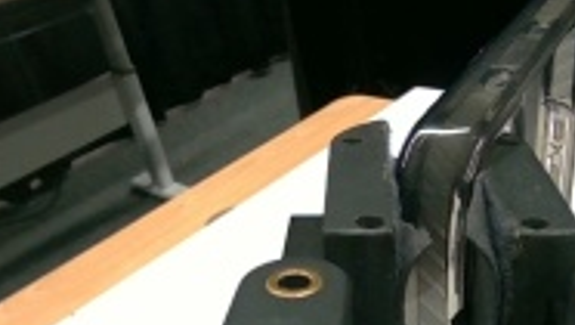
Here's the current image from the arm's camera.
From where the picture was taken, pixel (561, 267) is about 7.8 cm away.
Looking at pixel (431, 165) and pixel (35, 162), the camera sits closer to pixel (431, 165).
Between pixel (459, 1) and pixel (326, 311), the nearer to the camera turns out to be pixel (326, 311).
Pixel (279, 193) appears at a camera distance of 55.0 cm.
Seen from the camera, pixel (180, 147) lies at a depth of 232.7 cm.
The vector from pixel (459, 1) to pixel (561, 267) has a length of 142.6 cm.
